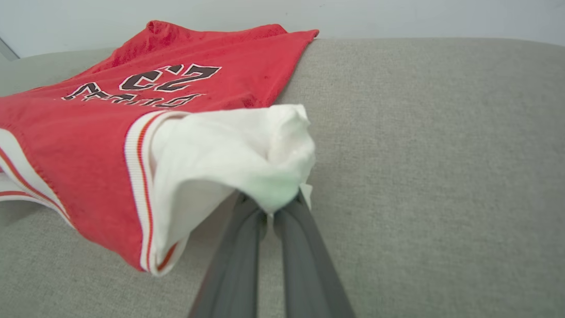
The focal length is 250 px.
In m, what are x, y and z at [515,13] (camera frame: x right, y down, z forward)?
(0.387, -0.241, 0.410)

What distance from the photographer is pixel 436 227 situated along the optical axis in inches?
6.63

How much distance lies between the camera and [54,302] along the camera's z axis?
0.541ft

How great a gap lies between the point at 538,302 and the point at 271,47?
34.0 centimetres

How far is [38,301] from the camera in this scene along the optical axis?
167 mm

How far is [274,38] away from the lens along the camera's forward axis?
1.162ft

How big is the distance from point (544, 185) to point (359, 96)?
0.498ft

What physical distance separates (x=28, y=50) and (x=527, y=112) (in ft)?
3.97

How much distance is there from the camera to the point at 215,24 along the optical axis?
53.3cm

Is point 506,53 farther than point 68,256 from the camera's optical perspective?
Yes

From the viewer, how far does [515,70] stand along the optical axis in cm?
25.7

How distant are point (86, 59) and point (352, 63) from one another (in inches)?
17.86

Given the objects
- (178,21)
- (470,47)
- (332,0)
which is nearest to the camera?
(470,47)

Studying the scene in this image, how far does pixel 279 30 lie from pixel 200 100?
0.714 feet

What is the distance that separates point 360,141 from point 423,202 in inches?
2.55

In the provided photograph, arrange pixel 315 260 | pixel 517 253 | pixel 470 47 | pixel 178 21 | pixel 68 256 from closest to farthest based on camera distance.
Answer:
pixel 315 260
pixel 517 253
pixel 68 256
pixel 470 47
pixel 178 21

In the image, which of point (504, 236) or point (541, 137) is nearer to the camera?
point (504, 236)

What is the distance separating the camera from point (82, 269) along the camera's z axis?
175 mm

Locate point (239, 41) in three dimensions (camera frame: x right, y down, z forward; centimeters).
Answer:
(-6.4, -17.5, 36.4)

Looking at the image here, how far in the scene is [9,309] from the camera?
6.54 inches

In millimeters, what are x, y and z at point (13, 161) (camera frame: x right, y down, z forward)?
(-161, 2, 136)

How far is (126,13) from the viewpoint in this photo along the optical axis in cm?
55.8
